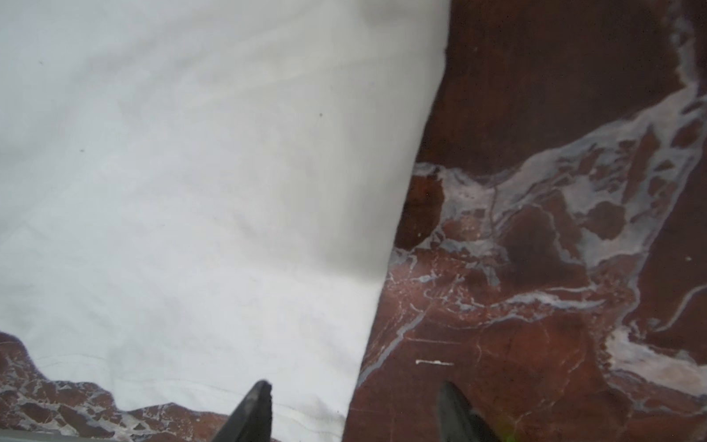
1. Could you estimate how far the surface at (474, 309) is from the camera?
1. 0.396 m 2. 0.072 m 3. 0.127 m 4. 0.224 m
3.
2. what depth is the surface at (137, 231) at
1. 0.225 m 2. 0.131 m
2.
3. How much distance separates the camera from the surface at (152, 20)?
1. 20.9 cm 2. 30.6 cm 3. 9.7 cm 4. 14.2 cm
3.
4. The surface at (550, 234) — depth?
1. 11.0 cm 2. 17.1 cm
1.
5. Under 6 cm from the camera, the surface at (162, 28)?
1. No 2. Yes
1.
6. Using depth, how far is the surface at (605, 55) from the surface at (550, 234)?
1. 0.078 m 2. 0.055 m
2.
